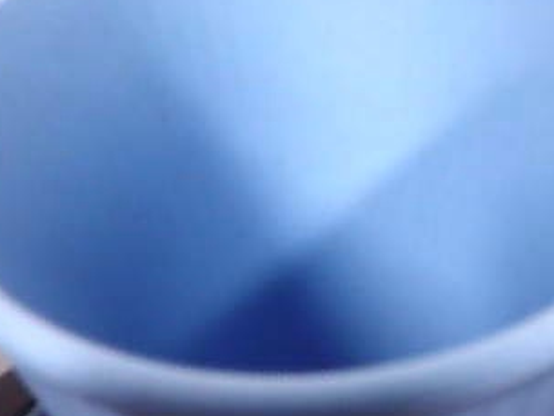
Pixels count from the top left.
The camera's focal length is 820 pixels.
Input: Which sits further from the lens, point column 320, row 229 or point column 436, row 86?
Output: point column 320, row 229
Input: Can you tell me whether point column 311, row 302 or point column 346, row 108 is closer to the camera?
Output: point column 346, row 108
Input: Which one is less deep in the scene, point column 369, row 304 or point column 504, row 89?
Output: point column 504, row 89
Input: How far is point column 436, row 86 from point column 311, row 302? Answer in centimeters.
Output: 5
